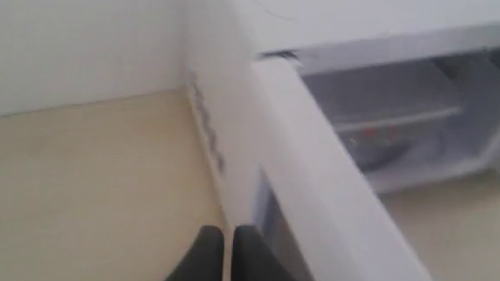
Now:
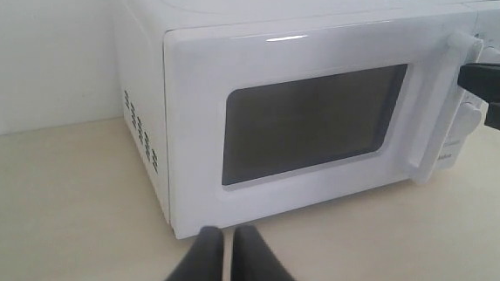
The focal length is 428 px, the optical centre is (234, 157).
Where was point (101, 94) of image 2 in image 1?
[162, 67]
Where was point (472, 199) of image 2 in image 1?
out of view
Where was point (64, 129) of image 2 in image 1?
[123, 102]
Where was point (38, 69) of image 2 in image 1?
[97, 42]
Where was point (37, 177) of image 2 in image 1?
[98, 161]
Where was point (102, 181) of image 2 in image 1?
[164, 169]
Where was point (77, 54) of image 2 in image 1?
[138, 26]
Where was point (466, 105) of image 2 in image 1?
out of view
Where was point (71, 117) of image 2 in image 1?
[130, 90]
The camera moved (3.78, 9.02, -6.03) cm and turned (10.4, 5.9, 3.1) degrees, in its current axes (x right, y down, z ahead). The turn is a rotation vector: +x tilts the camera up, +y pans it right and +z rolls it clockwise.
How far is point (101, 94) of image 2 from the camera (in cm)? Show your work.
In image 1: (162, 67)
Lens distortion: small
Without the rotation = (162, 67) rotated by (-10.4, -5.9, -3.1) degrees = (115, 150)
Parallax in y = 150 - 94 = 56 px
Pixels from centre = 150 - 157 = -7 px
Depth = (focal length * move down - pixels from centre * move ahead) / parallax = (428 * 9.02 - (-7) * (-6.03)) / 56 = (3860.56 - 42.21) / 56 = 3818.35 / 56 = 68.2 cm
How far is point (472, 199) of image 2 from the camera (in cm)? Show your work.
In image 1: out of view, so can't triangulate
Depth by eye: about 60.5 cm
